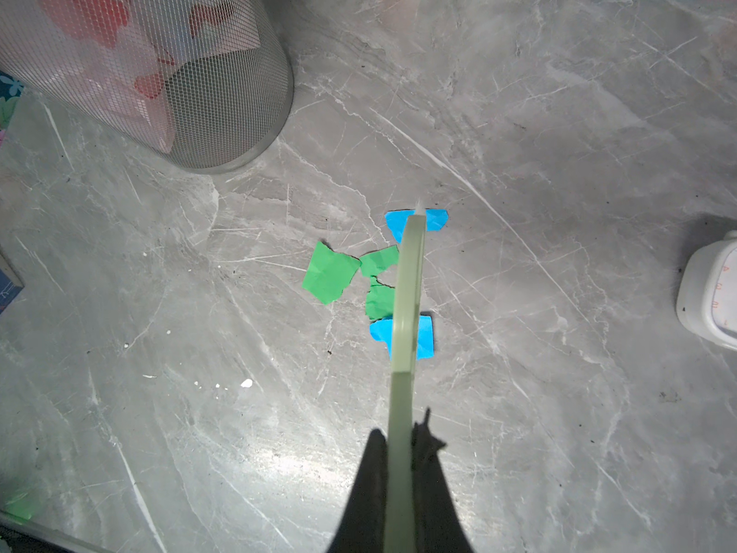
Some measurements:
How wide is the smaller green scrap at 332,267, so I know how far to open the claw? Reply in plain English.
The smaller green scrap at 332,267 measures 5.2 cm across.
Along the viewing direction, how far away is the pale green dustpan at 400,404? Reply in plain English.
The range from the camera to the pale green dustpan at 400,404 is 10.1 cm.
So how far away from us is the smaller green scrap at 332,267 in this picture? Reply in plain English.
The camera sees the smaller green scrap at 332,267 at a depth of 36.3 cm.
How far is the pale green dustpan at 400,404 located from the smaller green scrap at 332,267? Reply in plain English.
Between the pale green dustpan at 400,404 and the smaller green scrap at 332,267, the distance is 27.4 cm.
